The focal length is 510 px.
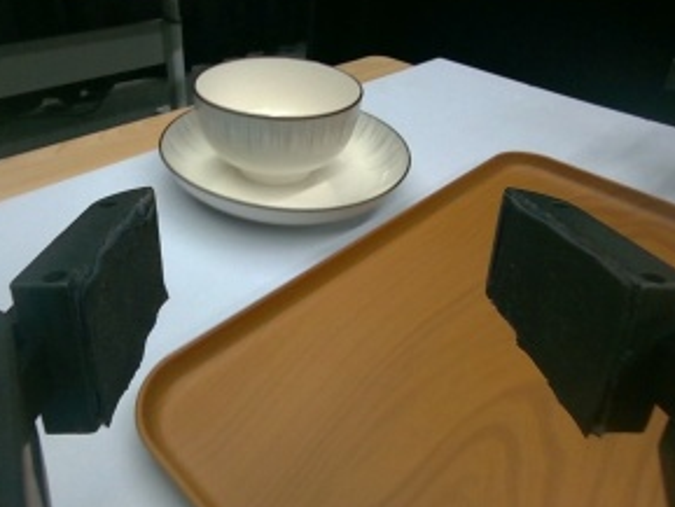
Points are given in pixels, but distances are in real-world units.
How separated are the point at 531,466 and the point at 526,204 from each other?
15.3cm

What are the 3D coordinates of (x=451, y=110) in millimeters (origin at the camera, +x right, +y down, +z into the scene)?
(117, -147, 532)

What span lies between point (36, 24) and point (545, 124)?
1927mm

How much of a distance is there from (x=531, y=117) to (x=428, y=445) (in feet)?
1.379

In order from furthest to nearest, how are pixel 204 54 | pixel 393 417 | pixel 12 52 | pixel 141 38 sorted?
pixel 204 54 > pixel 141 38 > pixel 12 52 > pixel 393 417

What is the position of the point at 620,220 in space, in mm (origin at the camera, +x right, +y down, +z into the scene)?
(203, -24, 385)

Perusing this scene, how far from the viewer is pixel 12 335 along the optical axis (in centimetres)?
6.7

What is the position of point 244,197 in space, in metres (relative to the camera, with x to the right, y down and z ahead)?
(-0.066, -0.039, 0.348)

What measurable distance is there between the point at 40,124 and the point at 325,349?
2.051 meters

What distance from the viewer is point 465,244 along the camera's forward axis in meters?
0.339

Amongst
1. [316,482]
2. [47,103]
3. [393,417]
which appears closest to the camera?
[316,482]

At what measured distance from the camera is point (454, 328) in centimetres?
27.5

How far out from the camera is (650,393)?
0.083 meters

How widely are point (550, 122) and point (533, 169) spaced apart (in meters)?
0.128

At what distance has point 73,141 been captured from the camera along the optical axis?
442mm

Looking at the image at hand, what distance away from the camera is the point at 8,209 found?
31.8 cm

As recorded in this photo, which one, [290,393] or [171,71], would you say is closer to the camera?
[290,393]

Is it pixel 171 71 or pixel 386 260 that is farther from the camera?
pixel 171 71

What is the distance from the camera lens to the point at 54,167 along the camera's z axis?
0.404m

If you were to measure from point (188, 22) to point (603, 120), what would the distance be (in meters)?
2.218

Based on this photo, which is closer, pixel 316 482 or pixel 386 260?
pixel 316 482

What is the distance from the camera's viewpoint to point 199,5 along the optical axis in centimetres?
230.9

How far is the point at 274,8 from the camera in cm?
266.2
